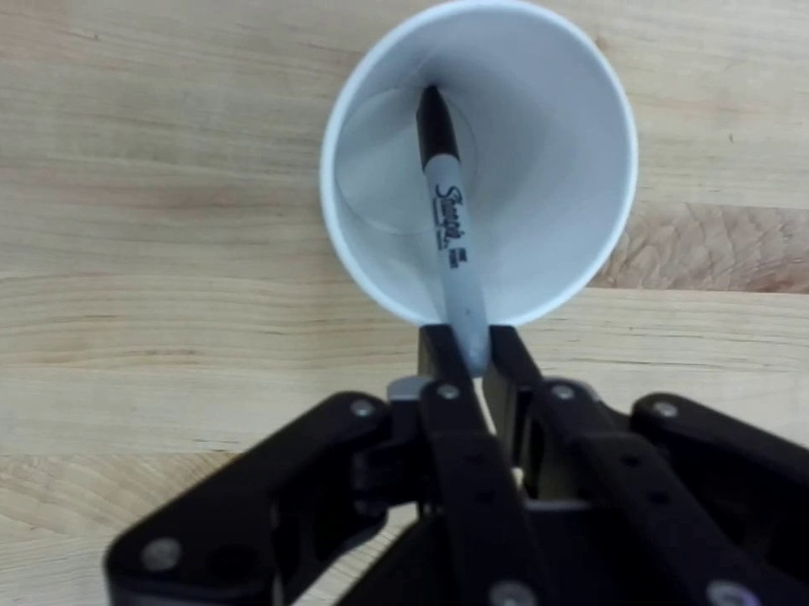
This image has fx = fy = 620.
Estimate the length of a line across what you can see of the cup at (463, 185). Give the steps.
Actual size ~ 8.5 cm
Edges: (375, 300), (581, 33)
Apparent size = sqrt((581 - 375)**2 + (300 - 33)**2) = 337 px
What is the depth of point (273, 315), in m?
0.278
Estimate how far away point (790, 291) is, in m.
0.316
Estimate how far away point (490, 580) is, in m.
0.072
